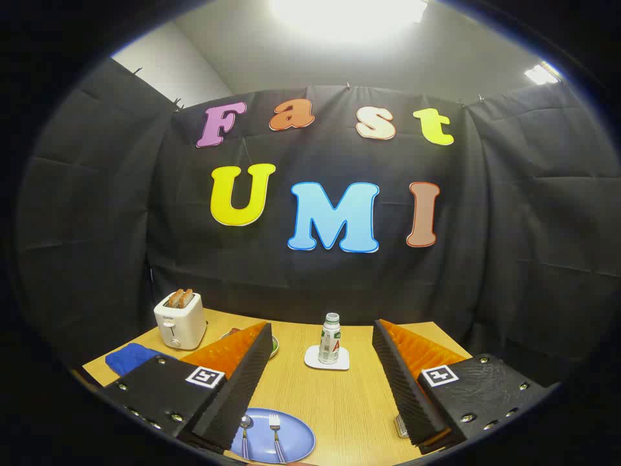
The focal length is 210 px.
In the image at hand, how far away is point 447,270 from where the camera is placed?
766 millimetres

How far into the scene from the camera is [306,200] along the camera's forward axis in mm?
858

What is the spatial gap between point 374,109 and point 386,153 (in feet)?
1.000

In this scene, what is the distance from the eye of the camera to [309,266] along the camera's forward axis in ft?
2.788

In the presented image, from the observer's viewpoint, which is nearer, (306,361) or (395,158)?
(306,361)

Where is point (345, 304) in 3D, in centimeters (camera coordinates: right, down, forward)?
(14.4, 34.2, 83.0)

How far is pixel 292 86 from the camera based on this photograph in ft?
3.321

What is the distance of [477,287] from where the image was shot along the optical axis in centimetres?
72.4

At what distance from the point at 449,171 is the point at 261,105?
3.393ft

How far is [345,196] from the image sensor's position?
83.7 centimetres

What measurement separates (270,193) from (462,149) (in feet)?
3.133

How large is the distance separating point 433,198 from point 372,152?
1.145ft

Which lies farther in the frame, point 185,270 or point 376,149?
point 185,270

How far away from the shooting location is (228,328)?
72.6cm

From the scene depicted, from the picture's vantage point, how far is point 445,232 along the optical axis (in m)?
0.780

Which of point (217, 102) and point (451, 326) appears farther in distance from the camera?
point (217, 102)

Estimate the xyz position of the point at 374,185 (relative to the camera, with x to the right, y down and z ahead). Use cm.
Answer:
(25.8, -22.6, 82.4)
